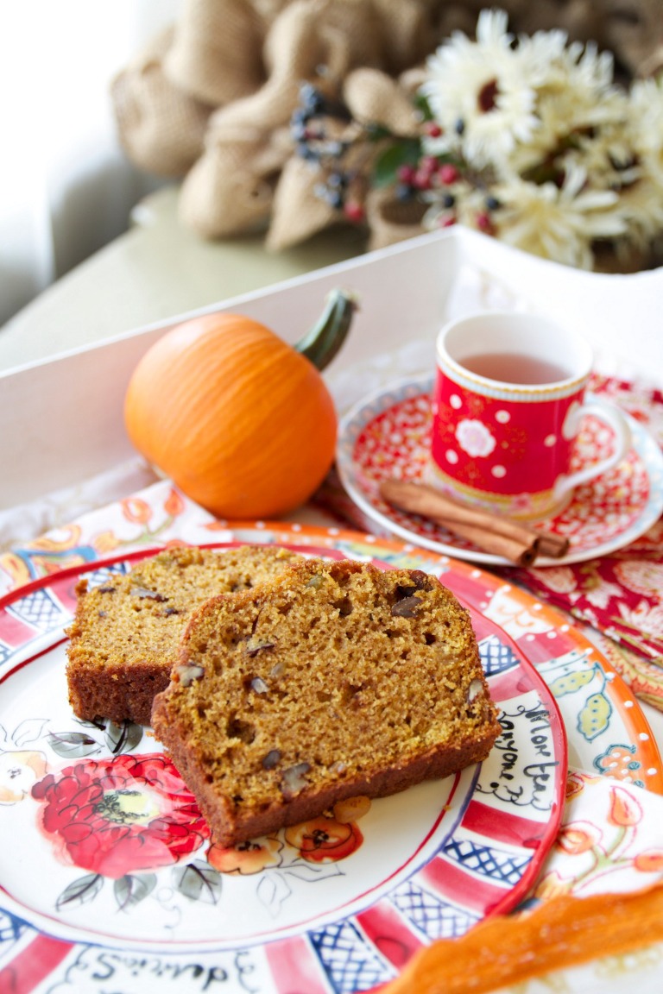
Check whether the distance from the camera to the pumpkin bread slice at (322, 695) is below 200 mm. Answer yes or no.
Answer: no
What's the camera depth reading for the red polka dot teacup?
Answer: 555 mm
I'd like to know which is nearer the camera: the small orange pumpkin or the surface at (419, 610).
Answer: the surface at (419, 610)
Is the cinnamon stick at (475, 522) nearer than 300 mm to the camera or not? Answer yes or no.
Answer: no
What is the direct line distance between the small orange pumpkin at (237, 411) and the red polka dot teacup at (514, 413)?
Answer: 105 mm
